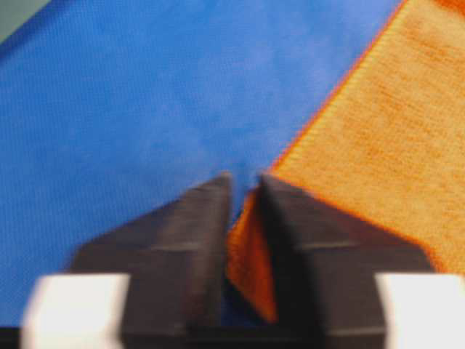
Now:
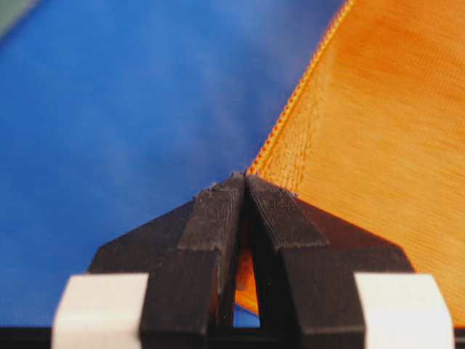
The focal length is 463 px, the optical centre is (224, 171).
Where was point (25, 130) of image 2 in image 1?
[76, 110]
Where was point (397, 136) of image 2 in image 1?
out of view
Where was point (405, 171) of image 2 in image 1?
out of view
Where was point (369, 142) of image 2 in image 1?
out of view
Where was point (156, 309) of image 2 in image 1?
on the gripper
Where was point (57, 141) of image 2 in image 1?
[117, 130]
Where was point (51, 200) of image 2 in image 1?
[103, 209]
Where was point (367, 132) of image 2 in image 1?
out of view
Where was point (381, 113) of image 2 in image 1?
out of view
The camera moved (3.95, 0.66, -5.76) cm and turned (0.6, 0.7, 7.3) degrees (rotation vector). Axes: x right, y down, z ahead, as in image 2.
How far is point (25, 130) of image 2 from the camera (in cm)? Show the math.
Match in image 1: (76, 110)
Lens distortion: small
Without the rotation = (76, 110) rotated by (-0.6, -0.7, -7.3) degrees = (64, 134)
Disparity in x = 64 − 25 = 39 px
Pixels from centre = 64 − 224 = -160 px
Depth = (focal length × move right − pixels from centre × move ahead) / disparity = (463 × 3.95 − (-160) × (-5.76)) / 39 = (1828.85 − 921.6) / 39 = 907.25 / 39 = 23.3 cm
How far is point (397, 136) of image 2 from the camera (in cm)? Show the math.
Match in image 1: out of view, so can't triangulate
Depth by eye ≈ 21.8 cm
